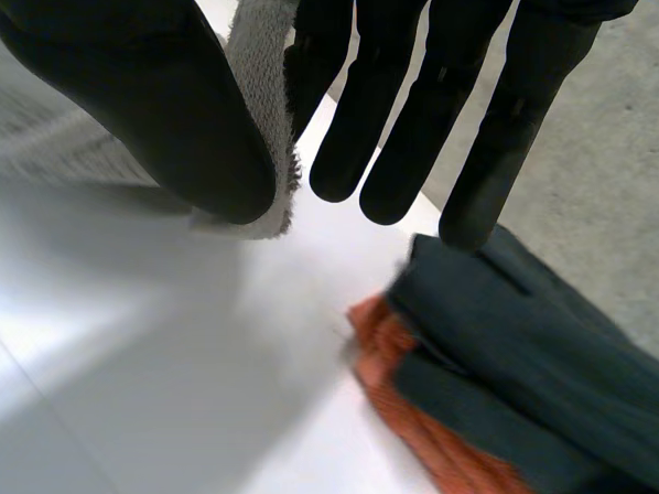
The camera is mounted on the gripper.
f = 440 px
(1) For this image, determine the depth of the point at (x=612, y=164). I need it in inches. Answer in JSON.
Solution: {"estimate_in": 20.1}
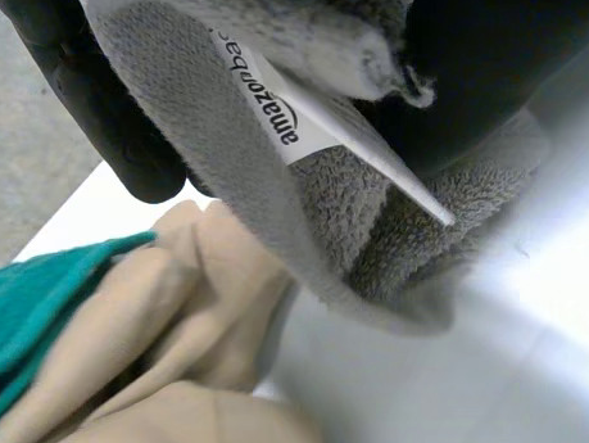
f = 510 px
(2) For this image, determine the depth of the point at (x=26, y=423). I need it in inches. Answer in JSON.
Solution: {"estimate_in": 6.6}
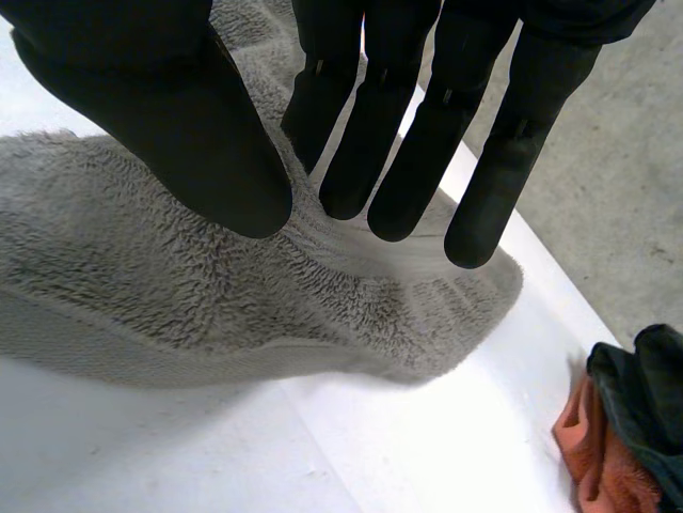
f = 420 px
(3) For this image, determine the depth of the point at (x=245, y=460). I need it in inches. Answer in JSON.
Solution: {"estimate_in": 6.0}
